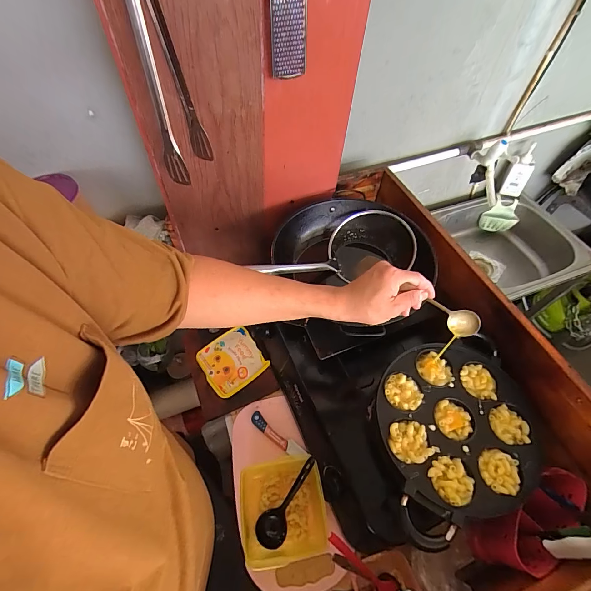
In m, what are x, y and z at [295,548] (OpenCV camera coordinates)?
(-0.001, 0.456, 0.575)

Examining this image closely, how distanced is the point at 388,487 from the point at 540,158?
1.241m

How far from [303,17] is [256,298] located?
1.369 feet

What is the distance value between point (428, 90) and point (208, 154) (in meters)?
0.596

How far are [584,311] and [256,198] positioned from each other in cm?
149.6

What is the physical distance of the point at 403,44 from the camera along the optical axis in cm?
63.3

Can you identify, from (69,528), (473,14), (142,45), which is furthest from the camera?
(473,14)

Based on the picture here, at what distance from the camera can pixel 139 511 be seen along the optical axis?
0.264 m

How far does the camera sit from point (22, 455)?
0.184m

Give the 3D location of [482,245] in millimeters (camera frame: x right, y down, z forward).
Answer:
(737, -199, 1242)

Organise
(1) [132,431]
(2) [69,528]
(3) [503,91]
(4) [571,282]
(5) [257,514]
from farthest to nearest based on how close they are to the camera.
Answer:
(4) [571,282]
(3) [503,91]
(5) [257,514]
(1) [132,431]
(2) [69,528]

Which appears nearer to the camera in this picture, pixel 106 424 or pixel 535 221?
pixel 106 424

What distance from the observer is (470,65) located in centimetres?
77.2

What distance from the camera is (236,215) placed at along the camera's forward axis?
0.737m

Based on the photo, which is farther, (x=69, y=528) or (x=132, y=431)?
(x=132, y=431)

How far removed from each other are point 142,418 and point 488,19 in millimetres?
999

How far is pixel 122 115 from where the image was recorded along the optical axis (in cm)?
58.3

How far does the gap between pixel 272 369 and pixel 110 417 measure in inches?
20.67

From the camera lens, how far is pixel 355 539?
55.8 centimetres

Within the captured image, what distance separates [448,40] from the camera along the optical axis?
692mm

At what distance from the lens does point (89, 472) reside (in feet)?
0.726

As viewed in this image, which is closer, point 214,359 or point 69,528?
point 69,528

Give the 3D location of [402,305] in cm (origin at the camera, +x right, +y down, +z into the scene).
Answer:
(14.7, 1.3, 43.5)
